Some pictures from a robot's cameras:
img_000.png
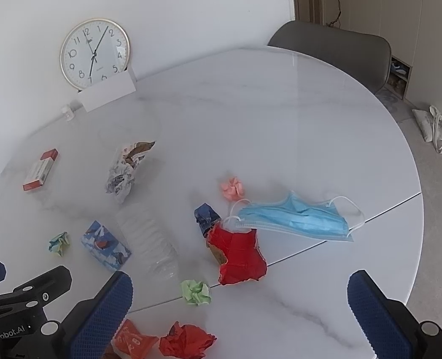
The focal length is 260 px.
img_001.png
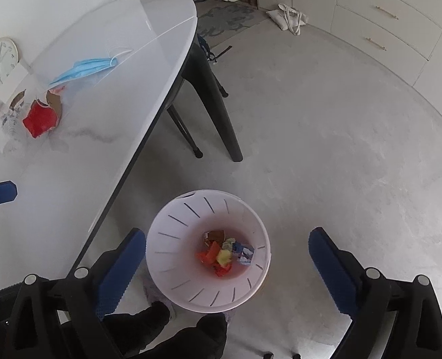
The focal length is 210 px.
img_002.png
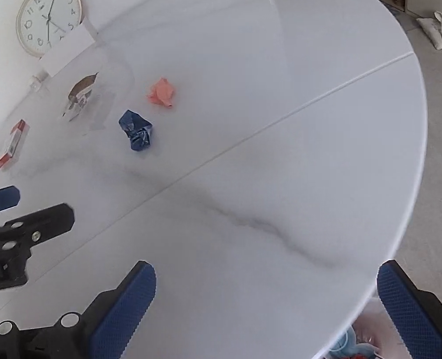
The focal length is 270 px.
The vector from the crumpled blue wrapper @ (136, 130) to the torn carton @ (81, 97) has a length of 0.23 meters.
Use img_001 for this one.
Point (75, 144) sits 0.24 meters from the camera.
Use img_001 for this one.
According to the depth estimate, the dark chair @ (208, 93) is 0.54 meters from the camera.
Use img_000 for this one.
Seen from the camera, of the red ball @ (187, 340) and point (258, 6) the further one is point (258, 6).
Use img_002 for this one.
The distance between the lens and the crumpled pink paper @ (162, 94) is 0.35 meters.
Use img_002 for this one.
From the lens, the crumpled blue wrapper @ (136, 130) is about 0.32 meters away.
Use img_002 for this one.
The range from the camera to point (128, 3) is 0.72 meters.
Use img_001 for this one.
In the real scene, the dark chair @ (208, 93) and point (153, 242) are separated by 0.41 meters, point to point.
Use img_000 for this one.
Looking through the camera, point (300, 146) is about 0.48 meters away.
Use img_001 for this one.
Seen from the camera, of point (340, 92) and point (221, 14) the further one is point (221, 14).
